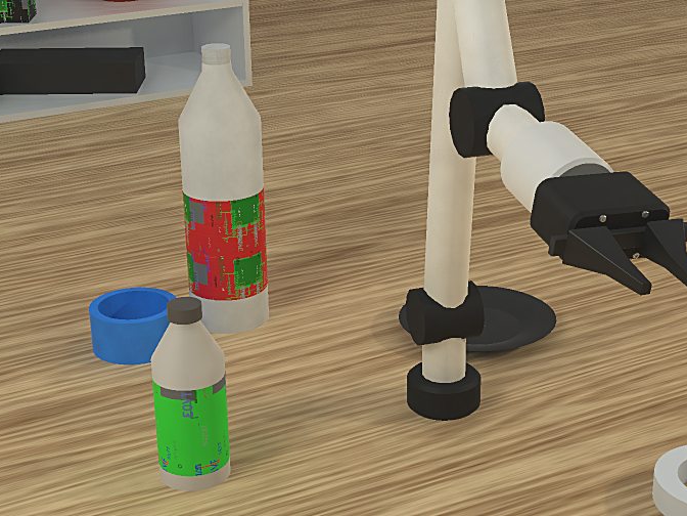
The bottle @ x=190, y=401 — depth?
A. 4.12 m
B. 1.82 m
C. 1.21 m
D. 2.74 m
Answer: C
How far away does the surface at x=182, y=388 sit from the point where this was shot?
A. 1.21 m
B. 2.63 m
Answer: A
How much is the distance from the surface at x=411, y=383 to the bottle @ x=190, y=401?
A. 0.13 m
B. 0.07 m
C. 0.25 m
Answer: C
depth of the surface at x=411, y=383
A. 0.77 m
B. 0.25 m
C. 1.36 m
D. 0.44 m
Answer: C
